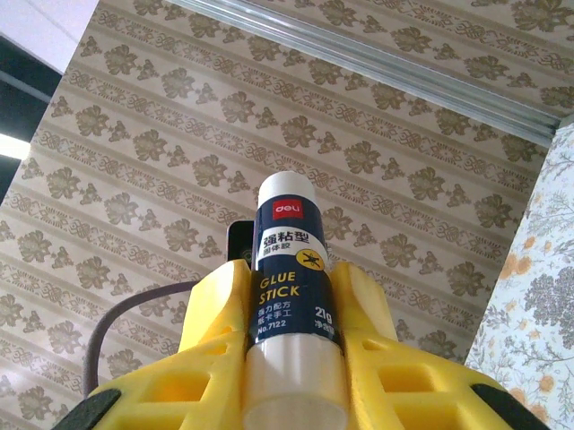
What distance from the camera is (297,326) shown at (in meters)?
0.080

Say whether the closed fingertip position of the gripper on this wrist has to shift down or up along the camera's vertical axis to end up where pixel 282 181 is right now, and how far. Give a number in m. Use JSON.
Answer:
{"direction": "up", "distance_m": 0.048}

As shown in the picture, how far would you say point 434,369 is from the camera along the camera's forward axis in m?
0.069

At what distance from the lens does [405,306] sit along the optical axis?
669mm

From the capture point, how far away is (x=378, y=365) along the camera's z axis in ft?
0.234

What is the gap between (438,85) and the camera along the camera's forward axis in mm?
670

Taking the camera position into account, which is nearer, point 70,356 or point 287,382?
point 287,382

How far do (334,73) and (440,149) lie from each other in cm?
26.1

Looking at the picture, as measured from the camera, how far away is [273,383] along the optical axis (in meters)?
0.072

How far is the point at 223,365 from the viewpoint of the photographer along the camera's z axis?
72 mm

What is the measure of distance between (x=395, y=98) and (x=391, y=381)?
0.705 meters

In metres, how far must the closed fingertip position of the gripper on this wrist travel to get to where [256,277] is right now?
0.022

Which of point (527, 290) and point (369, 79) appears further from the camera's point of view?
point (369, 79)

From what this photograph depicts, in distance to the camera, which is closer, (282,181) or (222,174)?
(282,181)

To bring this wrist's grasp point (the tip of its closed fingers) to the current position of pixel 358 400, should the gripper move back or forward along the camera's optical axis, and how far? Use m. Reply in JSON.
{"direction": "back", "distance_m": 0.028}

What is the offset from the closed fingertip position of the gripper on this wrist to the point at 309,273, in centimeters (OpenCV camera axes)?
(0.4, -2.0, 0.0)

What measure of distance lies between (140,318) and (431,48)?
742mm

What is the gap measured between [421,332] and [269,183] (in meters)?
0.633

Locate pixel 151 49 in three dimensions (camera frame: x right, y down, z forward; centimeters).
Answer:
(-29.0, -34.5, 72.6)

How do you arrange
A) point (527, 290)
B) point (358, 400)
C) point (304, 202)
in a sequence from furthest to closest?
1. point (527, 290)
2. point (304, 202)
3. point (358, 400)

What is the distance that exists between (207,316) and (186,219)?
63.3cm

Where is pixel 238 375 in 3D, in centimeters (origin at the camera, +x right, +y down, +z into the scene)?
(-1.0, 3.2, 7.0)

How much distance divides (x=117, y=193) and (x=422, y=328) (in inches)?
26.04

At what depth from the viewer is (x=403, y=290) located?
67.1 cm

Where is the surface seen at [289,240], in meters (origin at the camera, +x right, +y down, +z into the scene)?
(0.000, 0.008, 0.103)

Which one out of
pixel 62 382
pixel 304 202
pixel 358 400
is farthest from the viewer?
pixel 62 382

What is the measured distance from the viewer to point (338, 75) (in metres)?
0.706
